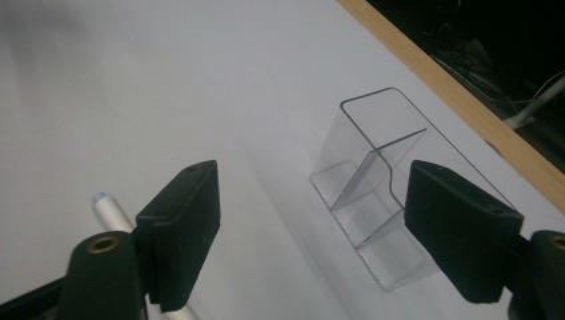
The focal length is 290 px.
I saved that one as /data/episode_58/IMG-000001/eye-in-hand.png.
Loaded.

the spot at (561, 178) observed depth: 38.0 cm.
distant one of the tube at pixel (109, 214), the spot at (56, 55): The spot at (56, 55).
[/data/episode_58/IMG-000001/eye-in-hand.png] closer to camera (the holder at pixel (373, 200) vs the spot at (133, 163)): The holder at pixel (373, 200).
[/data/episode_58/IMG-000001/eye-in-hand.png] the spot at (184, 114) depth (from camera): 31.3 cm.
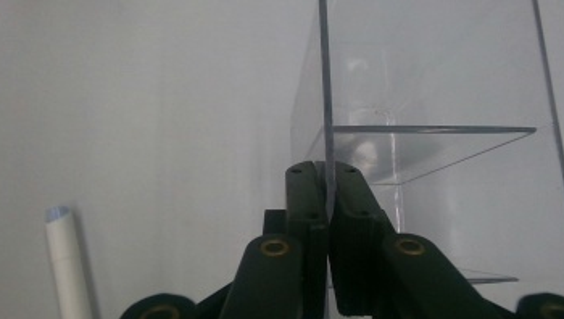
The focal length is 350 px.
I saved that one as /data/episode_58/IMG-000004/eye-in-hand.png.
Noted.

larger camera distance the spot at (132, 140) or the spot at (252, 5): The spot at (252, 5).
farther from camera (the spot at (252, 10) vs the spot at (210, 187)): The spot at (252, 10).
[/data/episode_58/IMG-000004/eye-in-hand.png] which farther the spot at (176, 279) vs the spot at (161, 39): The spot at (161, 39).
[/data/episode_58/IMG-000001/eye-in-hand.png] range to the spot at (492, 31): 163.5 cm.
